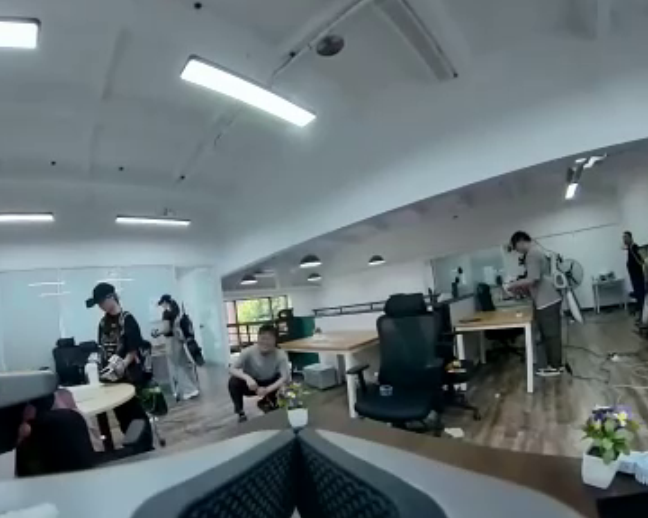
Say the depth of the spot at 101,137. Use m. No need to be exact. -> around 2.9 meters
Please report the distance between the lens and the spot at 389,358. Use m. No need to be exact. -> around 1.9 meters
Checking: how far is the spot at 173,67 from my camera right now in m? No need to be exact. -> around 2.3 meters
Tell me the distance from the viewpoint to the spot at 321,63. Use m. No need to be exact. -> around 2.6 meters
Compute the depth of the spot at 470,306 in camera coordinates. Use m. No need to be exact. -> around 3.3 meters
How far back from the lens is the spot at 402,96 in m? No need to be exact. -> around 3.0 meters
How far does the camera sit from the spot at 218,396 in m? No need to be exact. -> around 3.3 meters
Estimate the true distance between the spot at 321,63 and the spot at 218,396. Use m. No need to be exact. -> around 4.3 meters
